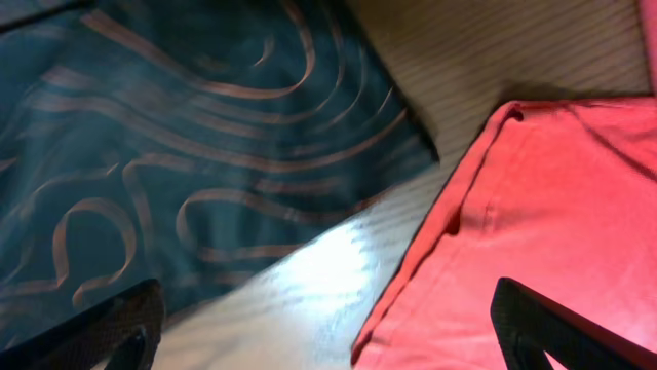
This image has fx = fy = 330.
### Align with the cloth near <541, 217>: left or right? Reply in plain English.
Relative to the gripper, the cloth near <541, 217> is on the right.

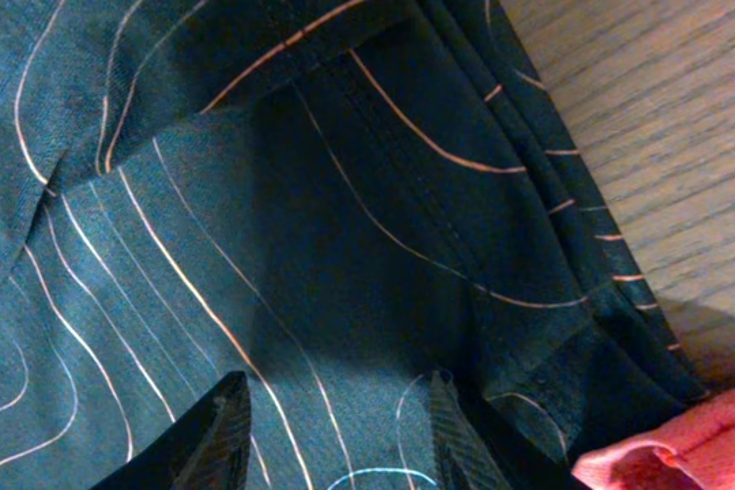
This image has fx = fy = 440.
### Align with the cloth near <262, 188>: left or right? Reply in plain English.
Relative to the gripper, the cloth near <262, 188> is on the left.

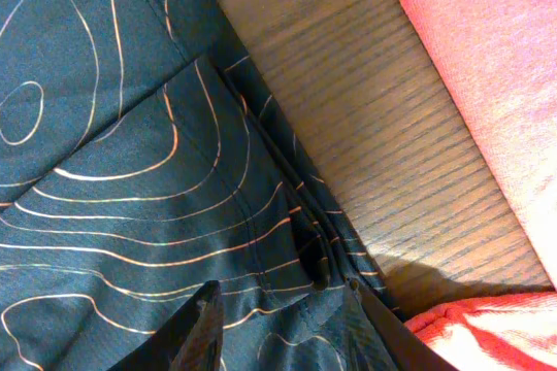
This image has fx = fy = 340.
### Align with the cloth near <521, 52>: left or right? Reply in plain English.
Relative to the gripper, the cloth near <521, 52> is on the right.

